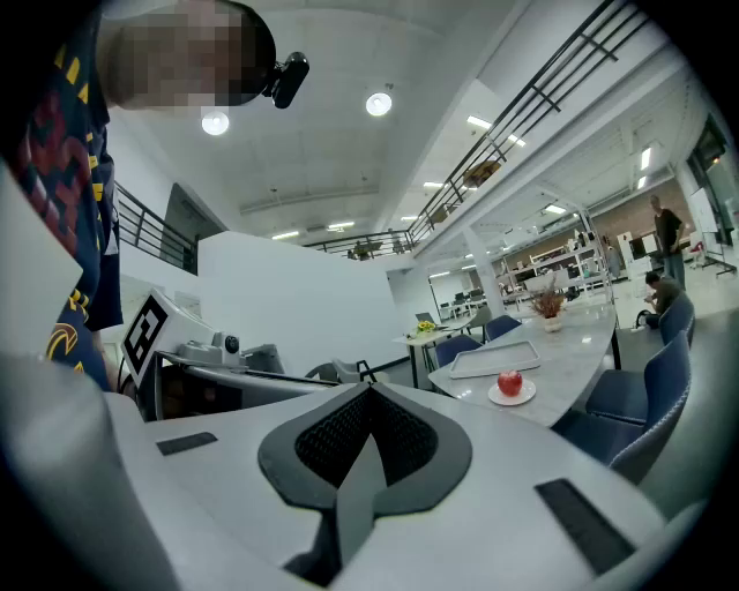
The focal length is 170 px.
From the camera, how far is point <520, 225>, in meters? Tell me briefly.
Approximately 2.3 m.
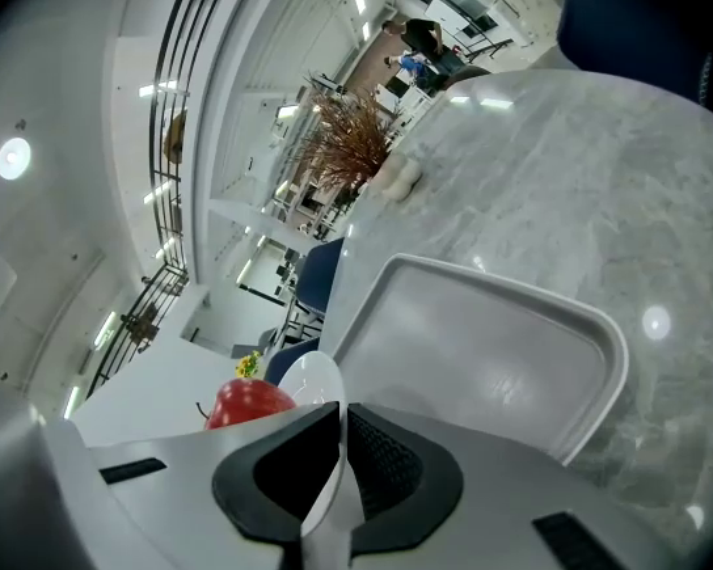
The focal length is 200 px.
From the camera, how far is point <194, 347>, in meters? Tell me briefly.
Approximately 2.2 m.
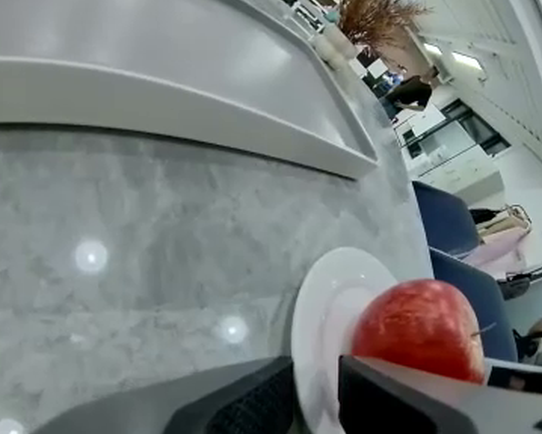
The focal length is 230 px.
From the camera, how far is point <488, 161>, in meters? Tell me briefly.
Approximately 2.7 m.
